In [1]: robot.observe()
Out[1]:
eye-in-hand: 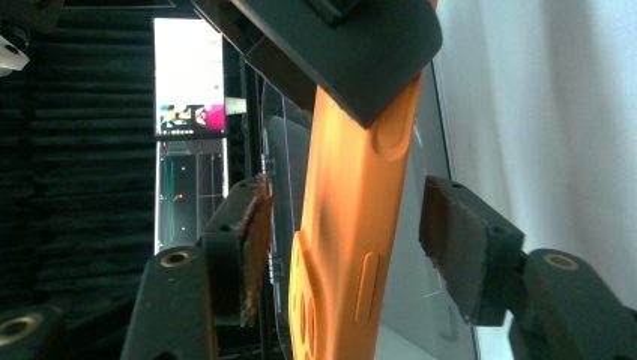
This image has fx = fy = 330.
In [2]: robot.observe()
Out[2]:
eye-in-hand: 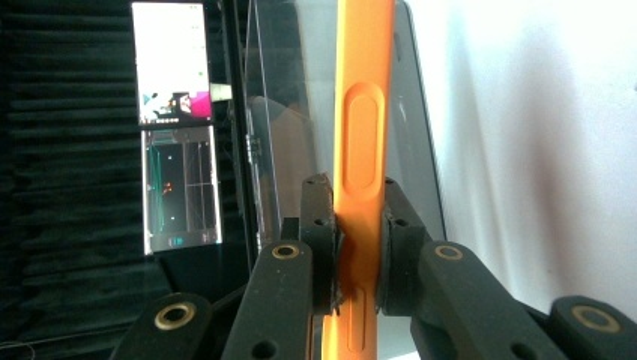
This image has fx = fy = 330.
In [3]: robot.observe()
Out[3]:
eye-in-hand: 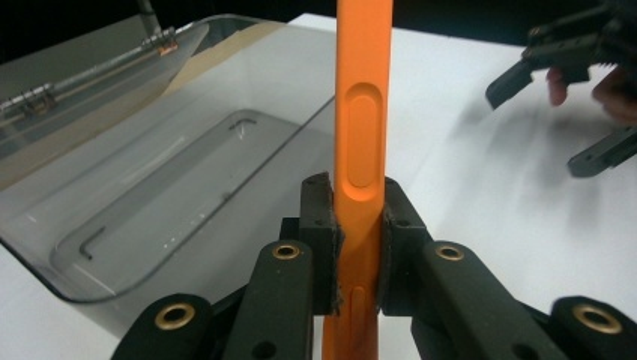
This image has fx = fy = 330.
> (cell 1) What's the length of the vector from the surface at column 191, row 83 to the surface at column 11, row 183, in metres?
1.36 metres
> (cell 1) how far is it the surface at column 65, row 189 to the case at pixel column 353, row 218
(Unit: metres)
2.59 metres
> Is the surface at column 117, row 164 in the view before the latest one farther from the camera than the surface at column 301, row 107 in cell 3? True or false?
true
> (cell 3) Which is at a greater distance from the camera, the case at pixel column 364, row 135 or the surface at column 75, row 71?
the surface at column 75, row 71
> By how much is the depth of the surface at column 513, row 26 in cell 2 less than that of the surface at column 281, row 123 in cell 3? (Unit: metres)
0.20 metres
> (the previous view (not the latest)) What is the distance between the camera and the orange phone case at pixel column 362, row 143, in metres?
0.08 metres
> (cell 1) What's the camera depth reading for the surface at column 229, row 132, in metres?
1.88 metres
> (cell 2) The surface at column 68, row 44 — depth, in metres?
2.12 metres
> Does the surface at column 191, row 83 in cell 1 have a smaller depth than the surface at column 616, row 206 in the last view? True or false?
false
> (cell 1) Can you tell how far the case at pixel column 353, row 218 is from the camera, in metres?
0.06 metres
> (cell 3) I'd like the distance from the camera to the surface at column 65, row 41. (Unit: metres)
1.39 metres
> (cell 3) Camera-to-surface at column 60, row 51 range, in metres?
1.40 metres
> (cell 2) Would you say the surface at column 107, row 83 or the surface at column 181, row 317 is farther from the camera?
the surface at column 107, row 83
